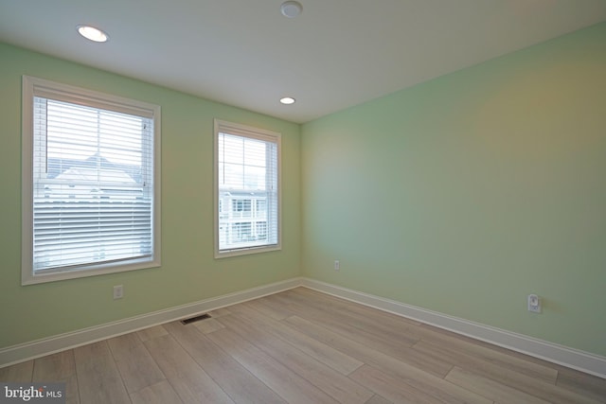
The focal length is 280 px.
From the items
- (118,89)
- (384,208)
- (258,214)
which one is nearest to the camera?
(118,89)

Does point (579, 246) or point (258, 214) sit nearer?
point (579, 246)

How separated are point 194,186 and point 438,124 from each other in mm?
2775

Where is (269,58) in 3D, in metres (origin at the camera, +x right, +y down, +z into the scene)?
(-0.30, -1.28, 2.46)

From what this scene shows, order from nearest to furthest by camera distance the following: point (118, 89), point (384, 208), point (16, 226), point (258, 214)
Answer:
point (16, 226)
point (118, 89)
point (384, 208)
point (258, 214)

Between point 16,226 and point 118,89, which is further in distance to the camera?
point 118,89

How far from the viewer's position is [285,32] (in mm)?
2104

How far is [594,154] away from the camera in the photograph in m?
2.04

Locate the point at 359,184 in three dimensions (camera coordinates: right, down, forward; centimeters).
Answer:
(73, -22, 360)

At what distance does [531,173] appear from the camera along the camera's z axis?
231 cm

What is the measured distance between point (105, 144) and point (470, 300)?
3805 mm

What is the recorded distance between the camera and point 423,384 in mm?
1920

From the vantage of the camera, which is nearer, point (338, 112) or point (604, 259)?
point (604, 259)

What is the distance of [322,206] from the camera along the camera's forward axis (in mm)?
4086

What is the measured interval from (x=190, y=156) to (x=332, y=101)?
1.85 meters

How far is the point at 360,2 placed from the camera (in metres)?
1.80

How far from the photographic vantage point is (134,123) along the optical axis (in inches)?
113

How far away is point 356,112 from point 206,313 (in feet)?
10.2

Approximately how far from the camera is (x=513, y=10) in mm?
1879

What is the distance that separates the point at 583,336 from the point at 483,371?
807 mm

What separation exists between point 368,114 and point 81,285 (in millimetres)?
3525

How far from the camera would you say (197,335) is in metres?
2.68

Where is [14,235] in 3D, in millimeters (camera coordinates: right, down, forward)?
(-2314, 266, 2229)
